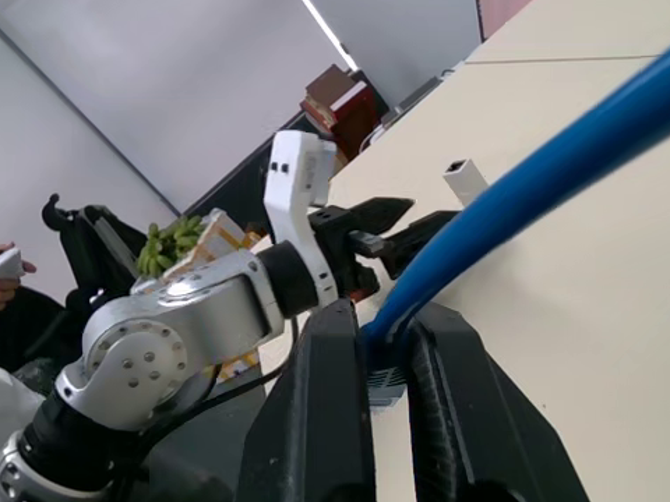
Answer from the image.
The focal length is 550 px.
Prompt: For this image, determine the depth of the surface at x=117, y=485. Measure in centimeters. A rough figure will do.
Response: I'd estimate 31 cm.

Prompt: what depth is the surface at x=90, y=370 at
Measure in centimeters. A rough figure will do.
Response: The camera is 28 cm from the surface at x=90, y=370.

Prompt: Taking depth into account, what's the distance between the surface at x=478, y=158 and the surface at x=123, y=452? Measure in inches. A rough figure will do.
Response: Somewhere around 14 in.

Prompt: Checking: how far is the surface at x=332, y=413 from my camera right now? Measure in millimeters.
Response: 64 mm.

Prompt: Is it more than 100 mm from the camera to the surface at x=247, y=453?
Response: No.

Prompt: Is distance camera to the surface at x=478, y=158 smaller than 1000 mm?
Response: Yes.

